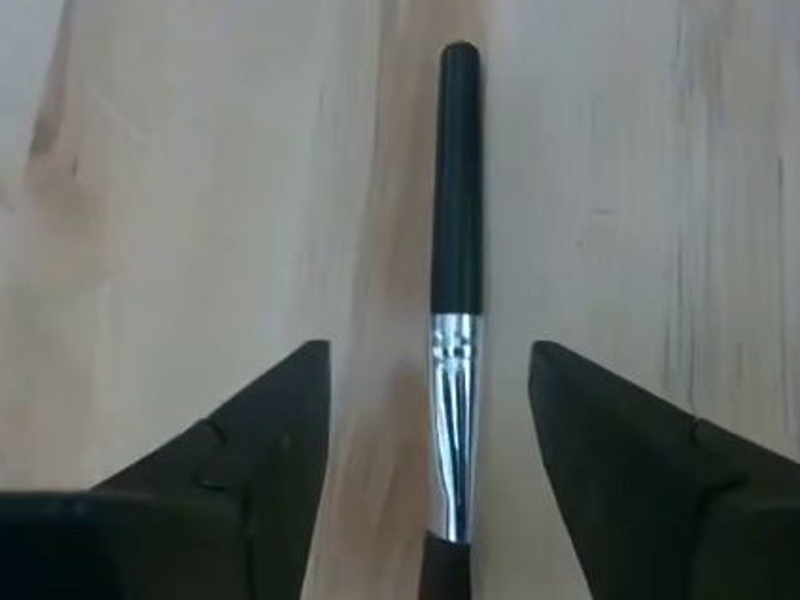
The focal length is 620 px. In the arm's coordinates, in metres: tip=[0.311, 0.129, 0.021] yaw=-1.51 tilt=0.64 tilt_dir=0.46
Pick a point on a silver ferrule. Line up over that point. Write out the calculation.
Silver ferrule: pixel (456, 326)
Where the gripper would land: (461, 380)
Gap right in the picture ≈ 0.000 m
Gap up in the picture ≈ 0.012 m
Picture right, in the arm's axes = (cos(yaw), sin(yaw)) = (cos(-1.51), sin(-1.51)) = (0.061, -0.998)
Picture up, in the arm's axes = (-sin(yaw), cos(yaw)) = (0.998, 0.061)
Move = gap right * picture right + gap up * picture up = 0.000 * (0.061, -0.998) + 0.012 * (0.998, 0.061) = (0.012, 0.001) m
New position = tip + move = (0.311, 0.129) + (0.012, 0.001) = (0.323, 0.130) m
Distance to move = sqrt(0.012^2 + 0.001^2) = 0.012 m
Lined up before the move (within 0.02 m)? 0.012 < 0.02, so yes
